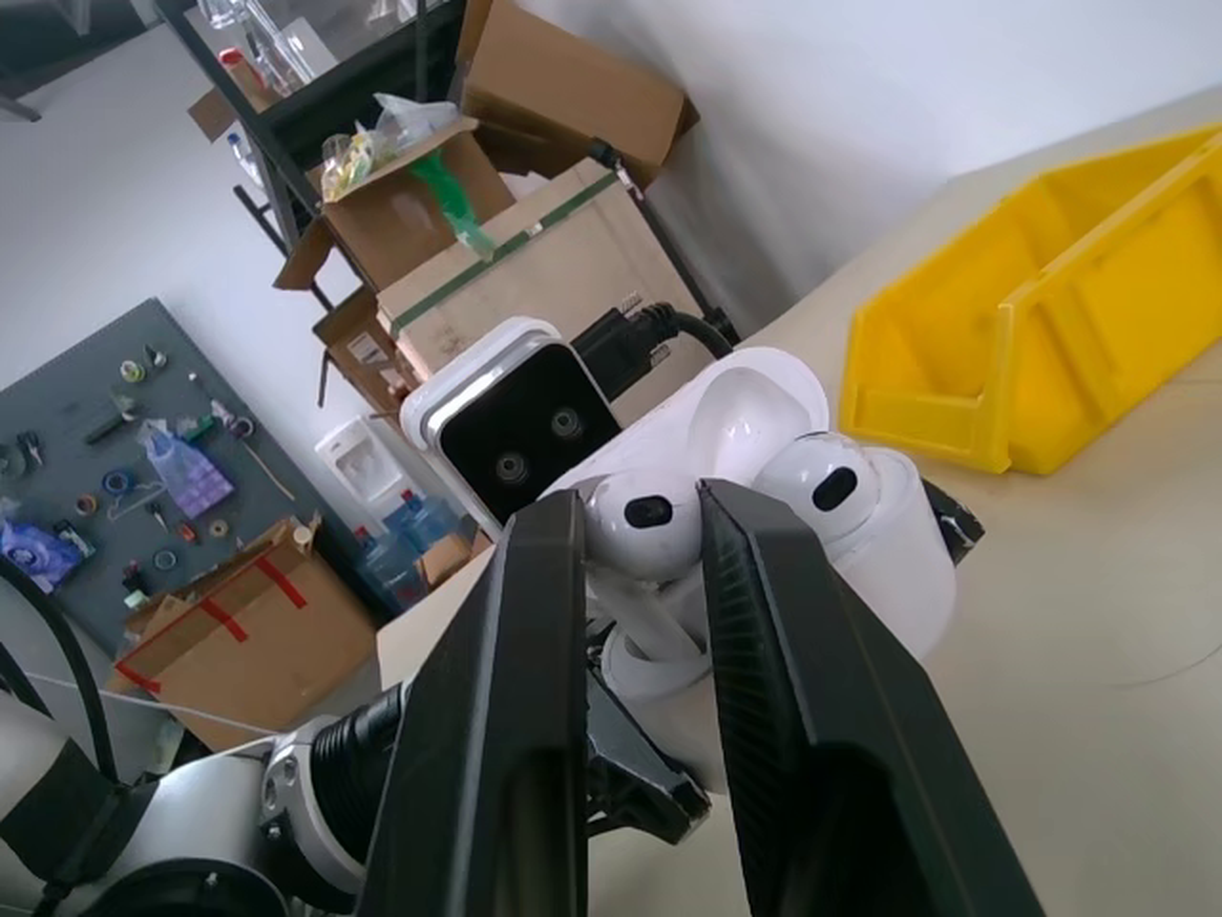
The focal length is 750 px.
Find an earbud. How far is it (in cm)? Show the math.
Location: (825, 476)
Edge pixels: (785, 449), (868, 516)
Size in the image = sqrt((868 - 785)^2 + (516 - 449)^2) = 107 px
Actual size ≈ 1.6 cm
Depth = focal length * actual size / size in the image = 750 * 1.6 / 107 = 11.2 cm
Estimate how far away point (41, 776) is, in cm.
23.9
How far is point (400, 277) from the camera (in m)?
1.161
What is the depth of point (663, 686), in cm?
10.8
